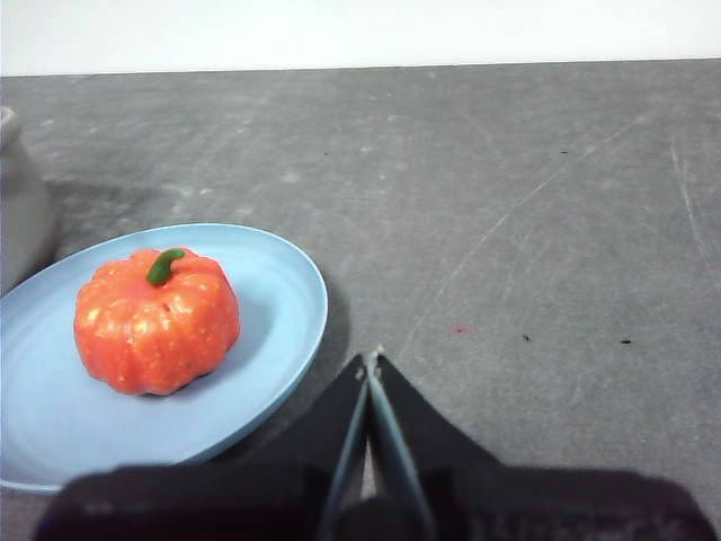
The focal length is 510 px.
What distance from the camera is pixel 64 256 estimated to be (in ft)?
1.262

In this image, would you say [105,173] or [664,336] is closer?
[664,336]

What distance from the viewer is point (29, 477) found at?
228 millimetres

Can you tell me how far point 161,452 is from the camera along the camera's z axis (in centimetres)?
24.0

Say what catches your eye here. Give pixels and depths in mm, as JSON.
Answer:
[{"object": "pumpkin", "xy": [157, 319], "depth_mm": 237}, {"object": "plate", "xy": [282, 303], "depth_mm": 318}]

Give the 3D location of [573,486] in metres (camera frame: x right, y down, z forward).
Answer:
(0.022, 0.023, 0.055)

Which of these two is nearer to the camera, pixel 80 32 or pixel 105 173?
pixel 105 173

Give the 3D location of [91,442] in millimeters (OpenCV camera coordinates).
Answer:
(-134, 84, 247)

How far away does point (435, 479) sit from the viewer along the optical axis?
2.60 inches

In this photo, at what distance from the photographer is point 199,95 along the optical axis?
670mm

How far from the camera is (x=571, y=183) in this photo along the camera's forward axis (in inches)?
16.71

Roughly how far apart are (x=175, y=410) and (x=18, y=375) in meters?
0.098

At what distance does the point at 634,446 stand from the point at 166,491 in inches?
9.22

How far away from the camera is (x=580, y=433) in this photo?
238mm

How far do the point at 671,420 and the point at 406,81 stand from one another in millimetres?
540

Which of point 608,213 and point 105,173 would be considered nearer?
point 608,213

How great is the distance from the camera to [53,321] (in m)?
0.315

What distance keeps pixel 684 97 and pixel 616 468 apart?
49.7cm
